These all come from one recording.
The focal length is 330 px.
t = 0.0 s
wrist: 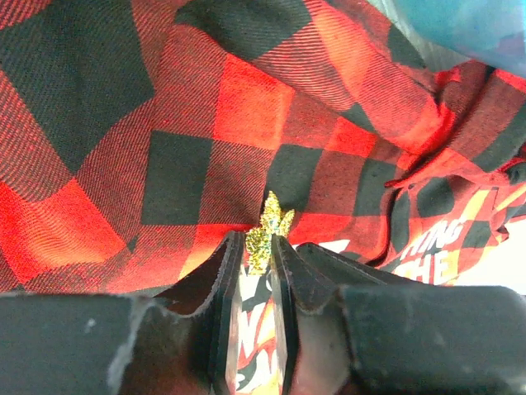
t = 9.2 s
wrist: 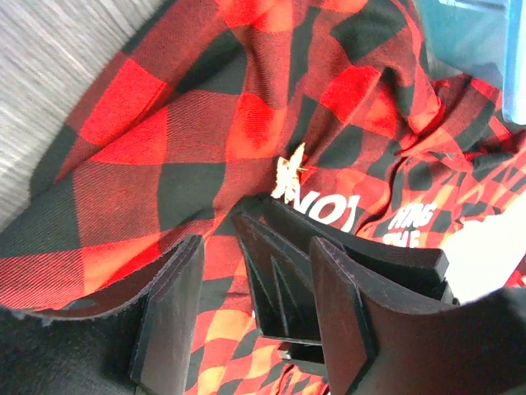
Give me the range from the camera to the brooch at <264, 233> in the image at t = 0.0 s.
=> Roughly 152 millimetres
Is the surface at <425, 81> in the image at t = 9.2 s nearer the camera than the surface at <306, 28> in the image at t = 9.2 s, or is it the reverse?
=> The surface at <306, 28> in the image at t = 9.2 s
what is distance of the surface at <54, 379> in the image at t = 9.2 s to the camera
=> Roughly 47 millimetres
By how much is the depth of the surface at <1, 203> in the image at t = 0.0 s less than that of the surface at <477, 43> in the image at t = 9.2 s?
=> 113 millimetres
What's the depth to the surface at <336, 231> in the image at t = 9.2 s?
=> Roughly 212 millimetres
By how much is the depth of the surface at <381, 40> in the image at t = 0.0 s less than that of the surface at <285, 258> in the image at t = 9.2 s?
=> 62 millimetres
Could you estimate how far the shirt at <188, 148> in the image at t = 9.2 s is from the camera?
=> Roughly 161 millimetres
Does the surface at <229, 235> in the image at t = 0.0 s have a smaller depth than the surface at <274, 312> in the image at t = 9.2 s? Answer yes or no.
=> Yes
